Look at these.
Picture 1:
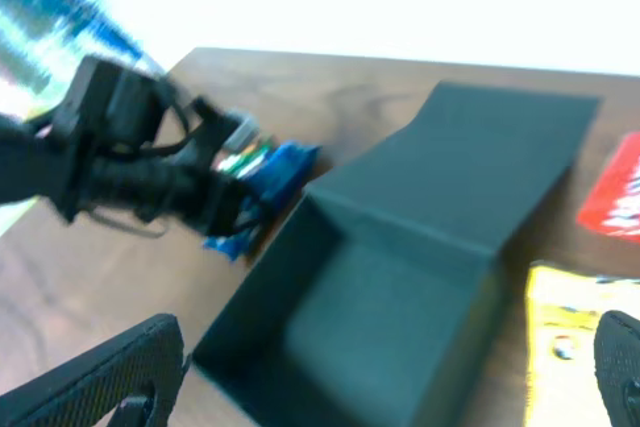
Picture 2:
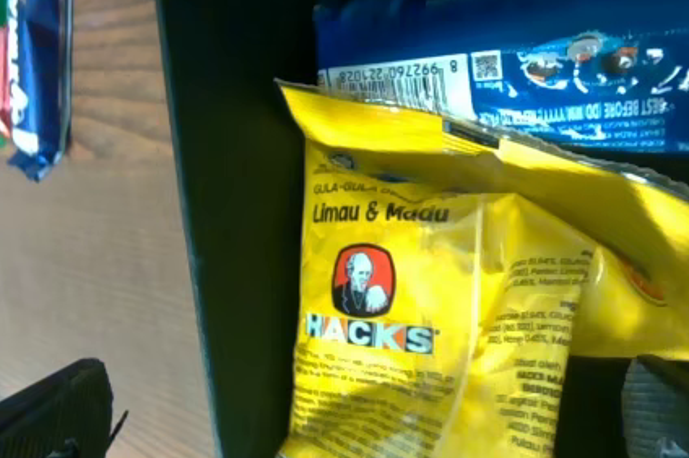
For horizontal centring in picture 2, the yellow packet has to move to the left.
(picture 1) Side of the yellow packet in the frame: right.
